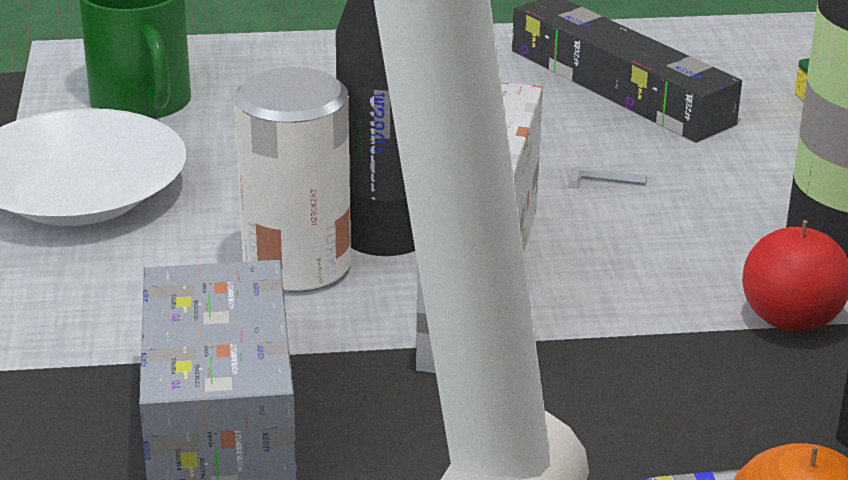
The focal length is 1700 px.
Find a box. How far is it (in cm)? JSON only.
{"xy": [216, 373], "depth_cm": 84.5}
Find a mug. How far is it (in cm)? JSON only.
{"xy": [136, 55], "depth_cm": 118.1}
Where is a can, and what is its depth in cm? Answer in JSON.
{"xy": [295, 174], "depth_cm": 97.4}
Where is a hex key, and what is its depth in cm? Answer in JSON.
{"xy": [604, 176], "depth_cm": 113.7}
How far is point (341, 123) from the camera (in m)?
0.977
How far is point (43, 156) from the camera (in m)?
1.147
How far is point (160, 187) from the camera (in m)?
1.078
